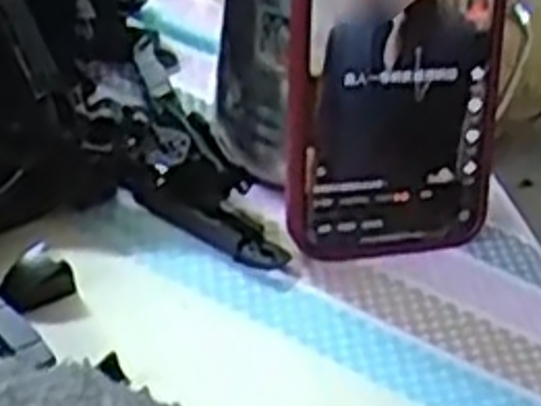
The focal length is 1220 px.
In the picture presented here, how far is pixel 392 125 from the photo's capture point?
0.430 meters

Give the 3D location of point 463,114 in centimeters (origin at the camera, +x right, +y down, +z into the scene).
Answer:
(7.0, -3.2, 43.9)

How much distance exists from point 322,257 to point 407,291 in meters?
0.033

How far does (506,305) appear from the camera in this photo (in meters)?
0.426

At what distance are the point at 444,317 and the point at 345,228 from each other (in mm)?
48

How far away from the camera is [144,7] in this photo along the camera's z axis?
1.913ft

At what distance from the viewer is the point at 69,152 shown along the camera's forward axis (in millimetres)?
440

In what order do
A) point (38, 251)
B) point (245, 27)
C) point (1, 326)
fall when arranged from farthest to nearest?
point (245, 27) → point (38, 251) → point (1, 326)

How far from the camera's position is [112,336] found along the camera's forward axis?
1.298 ft

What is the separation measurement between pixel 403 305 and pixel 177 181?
0.093 metres

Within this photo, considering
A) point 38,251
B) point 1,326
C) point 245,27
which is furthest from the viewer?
point 245,27

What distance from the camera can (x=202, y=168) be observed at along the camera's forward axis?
442 millimetres

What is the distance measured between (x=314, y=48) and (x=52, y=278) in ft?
0.383

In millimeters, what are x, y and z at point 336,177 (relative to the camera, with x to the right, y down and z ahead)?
(23, -9, 428)

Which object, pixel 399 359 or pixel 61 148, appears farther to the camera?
pixel 61 148

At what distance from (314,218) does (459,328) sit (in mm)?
64

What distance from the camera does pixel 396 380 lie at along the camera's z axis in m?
0.388

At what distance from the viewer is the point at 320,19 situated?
0.410 metres

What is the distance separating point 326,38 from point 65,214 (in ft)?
0.385

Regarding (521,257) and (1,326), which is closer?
(1,326)

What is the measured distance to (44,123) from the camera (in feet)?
1.443

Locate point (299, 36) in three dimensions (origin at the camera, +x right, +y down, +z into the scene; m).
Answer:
(0.010, -0.057, 0.415)
